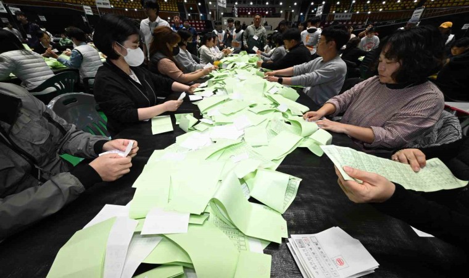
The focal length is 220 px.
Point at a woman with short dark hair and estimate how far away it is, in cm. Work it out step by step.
Position in the image: (393, 95)
Edges: (352, 138), (442, 41)
Size in the image = √((442 - 352)² + (138 - 41)²) = 132 px
Real size ≈ 50.8 cm
Distance = focal length · real size / size in the image = 220 · 50.8 / 132 = 84.7 cm
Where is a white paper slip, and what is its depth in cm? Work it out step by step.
Position in the image: (165, 222)
Edges: (143, 223), (188, 220)
Size in the image = √((188 - 143)² + (223 - 220)²) = 45 px
Real size ≈ 10.5 cm
Distance = focal length · real size / size in the image = 220 · 10.5 / 45 = 51.3 cm
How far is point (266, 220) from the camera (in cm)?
54.2
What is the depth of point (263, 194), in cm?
59.2
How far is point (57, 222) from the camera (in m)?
0.53
